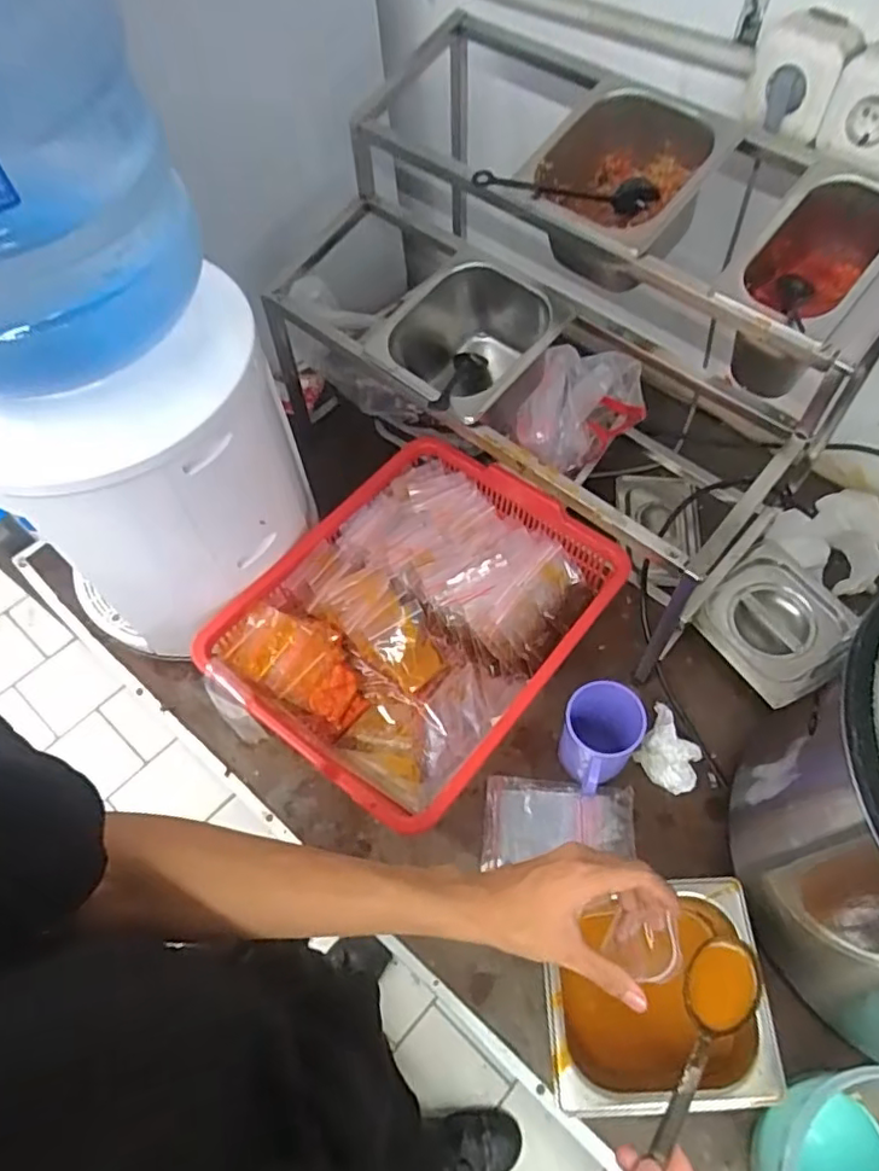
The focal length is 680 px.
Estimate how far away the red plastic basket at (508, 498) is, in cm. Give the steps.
Edges: (520, 477), (294, 752)
True span ≈ 40.3 cm
Apparent span = √((520 − 294)² + (752 − 477)²) = 356 px
Distance = focal length × true span ÷ apparent span = 680 × 40.3 ÷ 356 = 77.0 cm
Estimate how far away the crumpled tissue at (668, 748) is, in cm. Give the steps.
Edges: (657, 703), (685, 794)
True span ≈ 10.2 cm
Apparent span = √((685 − 657)² + (794 − 703)²) = 95 px
Distance = focal length × true span ÷ apparent span = 680 × 10.2 ÷ 95 = 73.0 cm
